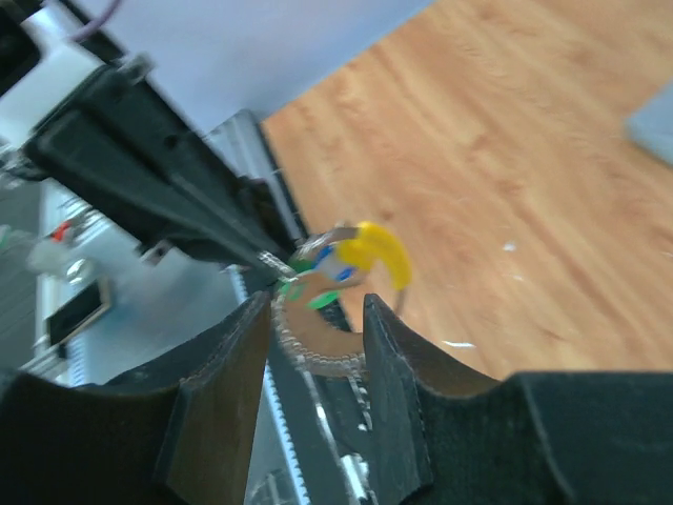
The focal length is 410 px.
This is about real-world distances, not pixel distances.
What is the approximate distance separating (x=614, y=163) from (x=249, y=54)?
0.623 m

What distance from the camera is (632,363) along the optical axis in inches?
16.12

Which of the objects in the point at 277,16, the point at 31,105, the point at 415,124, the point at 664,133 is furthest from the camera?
the point at 277,16

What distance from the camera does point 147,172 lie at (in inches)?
7.83

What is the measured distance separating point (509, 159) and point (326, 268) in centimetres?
43.8

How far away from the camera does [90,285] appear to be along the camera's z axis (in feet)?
2.641

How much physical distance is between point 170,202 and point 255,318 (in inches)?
4.26

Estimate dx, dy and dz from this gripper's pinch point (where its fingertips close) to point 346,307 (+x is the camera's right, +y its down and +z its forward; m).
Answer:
(0.025, 0.061, 0.421)

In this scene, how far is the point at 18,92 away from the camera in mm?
186

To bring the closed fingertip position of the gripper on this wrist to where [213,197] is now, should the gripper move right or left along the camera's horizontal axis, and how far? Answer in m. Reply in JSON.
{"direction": "left", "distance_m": 0.053}

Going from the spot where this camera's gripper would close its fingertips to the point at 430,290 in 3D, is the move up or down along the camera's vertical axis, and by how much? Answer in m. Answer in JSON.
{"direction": "down", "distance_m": 0.033}

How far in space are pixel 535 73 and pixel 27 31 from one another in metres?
0.621

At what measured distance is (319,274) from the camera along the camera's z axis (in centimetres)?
21.5

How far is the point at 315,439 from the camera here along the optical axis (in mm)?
511

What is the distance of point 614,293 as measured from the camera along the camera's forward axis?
44.1cm

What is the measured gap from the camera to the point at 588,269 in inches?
18.13

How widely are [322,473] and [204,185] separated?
1.381 ft

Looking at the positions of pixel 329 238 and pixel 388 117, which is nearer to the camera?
pixel 329 238

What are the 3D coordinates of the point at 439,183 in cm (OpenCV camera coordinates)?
(15.2, -9.5, 58.7)

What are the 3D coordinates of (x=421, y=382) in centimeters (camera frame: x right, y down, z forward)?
(1.5, 2.3, 7.1)

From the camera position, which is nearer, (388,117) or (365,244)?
(365,244)

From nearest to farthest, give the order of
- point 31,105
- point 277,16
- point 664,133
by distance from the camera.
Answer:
point 31,105
point 664,133
point 277,16

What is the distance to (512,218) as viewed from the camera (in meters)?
0.522

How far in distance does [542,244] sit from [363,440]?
1.050 ft

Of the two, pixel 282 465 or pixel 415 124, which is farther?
pixel 415 124

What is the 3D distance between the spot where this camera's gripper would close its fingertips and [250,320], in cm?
3.9

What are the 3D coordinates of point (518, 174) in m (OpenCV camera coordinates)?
(0.247, -0.101, 0.542)
